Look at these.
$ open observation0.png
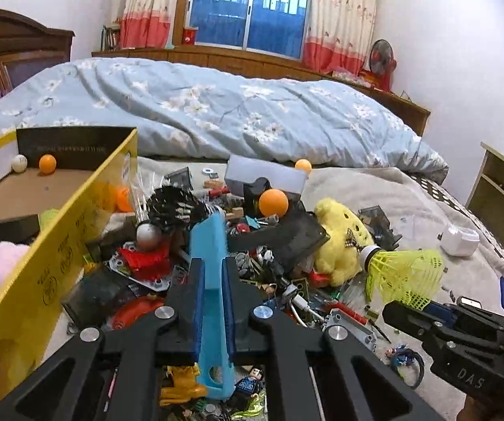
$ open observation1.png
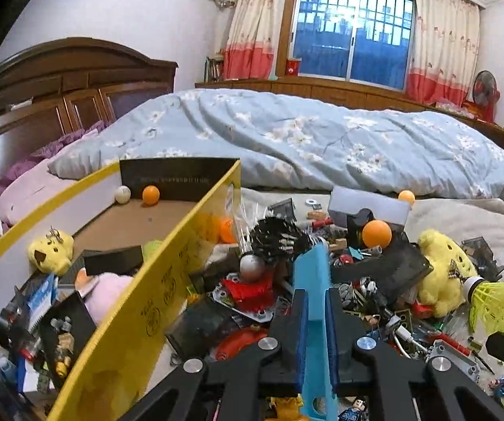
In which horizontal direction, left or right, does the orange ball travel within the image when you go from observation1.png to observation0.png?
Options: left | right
left
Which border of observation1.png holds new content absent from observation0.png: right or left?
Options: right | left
left
